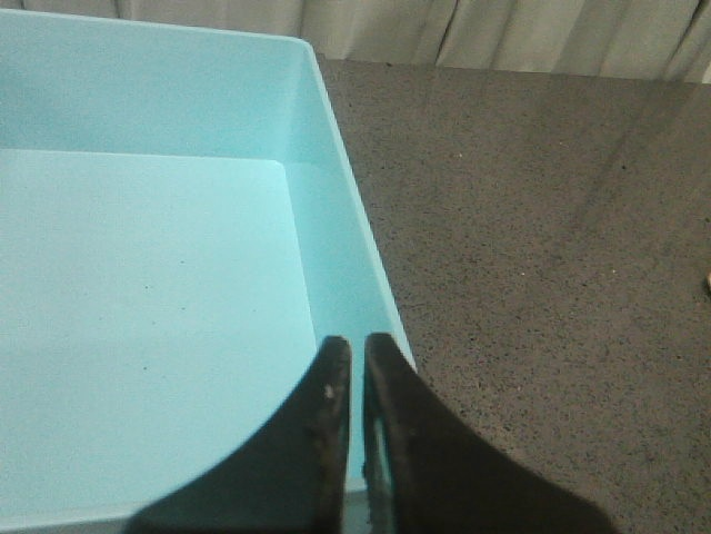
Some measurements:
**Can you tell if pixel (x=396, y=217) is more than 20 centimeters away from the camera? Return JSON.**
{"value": true}

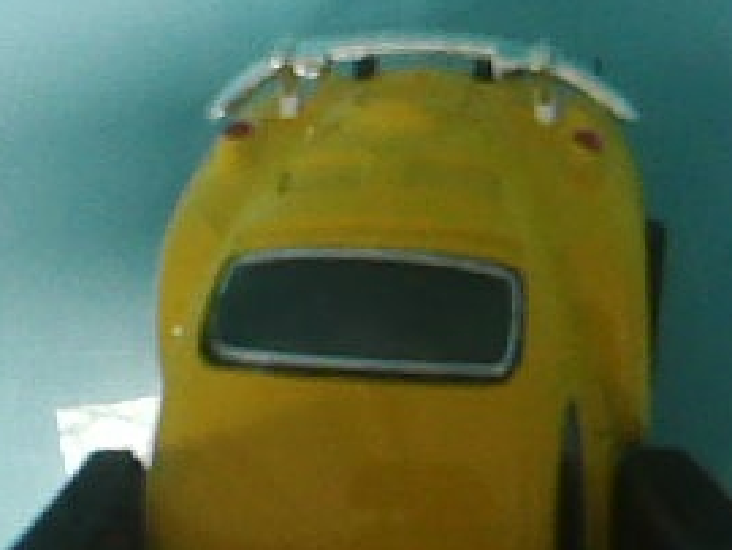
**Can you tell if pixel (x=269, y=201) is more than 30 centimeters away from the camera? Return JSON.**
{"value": false}

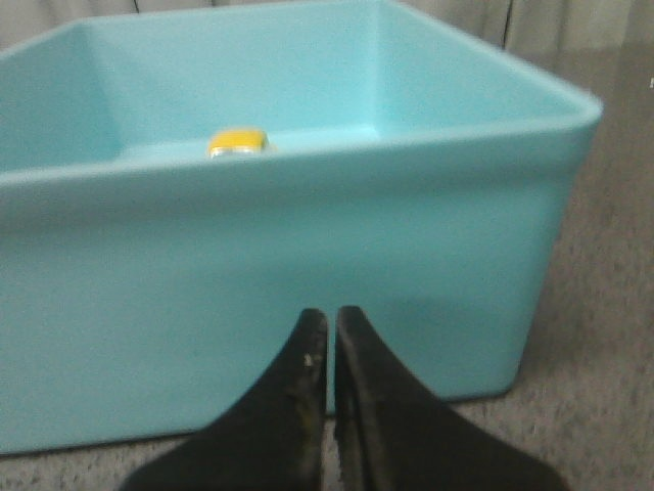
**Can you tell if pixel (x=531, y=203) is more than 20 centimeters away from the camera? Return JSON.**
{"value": false}

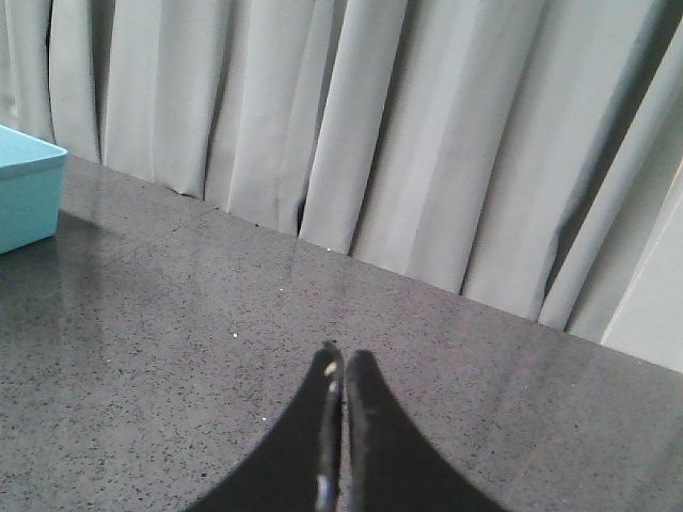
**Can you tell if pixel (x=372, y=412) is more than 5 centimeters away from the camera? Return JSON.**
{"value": true}

